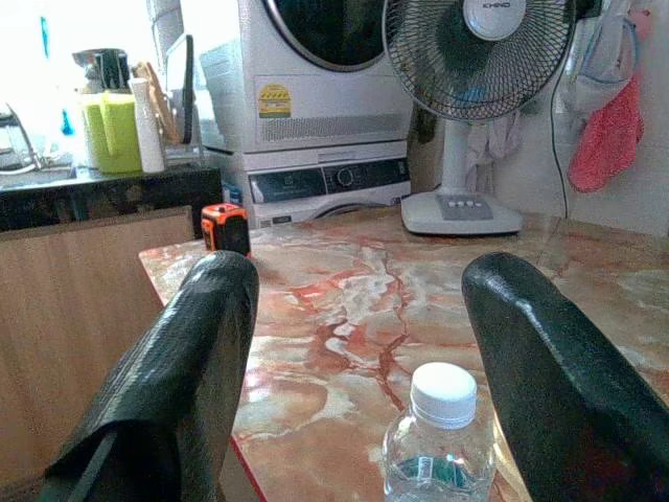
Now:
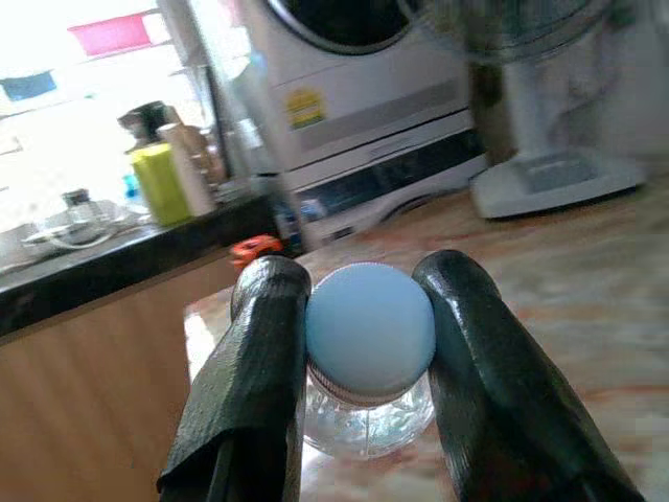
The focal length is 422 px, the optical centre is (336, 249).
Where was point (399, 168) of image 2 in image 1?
[342, 176]
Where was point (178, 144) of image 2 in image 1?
[142, 99]
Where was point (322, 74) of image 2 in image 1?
[296, 78]
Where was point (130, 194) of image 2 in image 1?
[65, 131]
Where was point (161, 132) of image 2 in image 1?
[130, 84]
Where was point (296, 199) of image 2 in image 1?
[247, 179]
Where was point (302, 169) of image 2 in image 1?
[258, 155]
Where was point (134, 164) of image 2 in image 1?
[89, 106]
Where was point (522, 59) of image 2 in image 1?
[459, 119]
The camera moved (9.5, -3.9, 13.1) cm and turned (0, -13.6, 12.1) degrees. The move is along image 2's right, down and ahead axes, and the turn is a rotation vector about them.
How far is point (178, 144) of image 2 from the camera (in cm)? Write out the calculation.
Same point in image 1: (142, 99)
Lens distortion: small
Corrected for the turn = (142, 99) rotated by (0, 13.6, -12.1) degrees = (229, 142)
Parallax in x = 229 - 178 = 51 px
Pixels from centre = 229 - 336 = -107 px
Depth = (focal length * move right - pixels from centre * move ahead) / parallax = (422 * 9.5 - (-107) * 13.1) / 51 = (4009 - (-1401.7)) / 51 = 5410.7 / 51 = 106.1 cm
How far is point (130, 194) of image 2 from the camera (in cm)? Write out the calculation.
Same point in image 1: (65, 131)
Lens distortion: small
Corrected for the turn = (65, 131) rotated by (0, 13.6, -12.1) degrees = (173, 187)
Parallax in x = 173 - 130 = 43 px
Pixels from centre = 173 - 336 = -163 px
Depth = (focal length * move right - pixels from centre * move ahead) / parallax = (422 * 9.5 - (-163) * 13.1) / 43 = (4009 - (-2135.3)) / 43 = 6144.3 / 43 = 142.9 cm
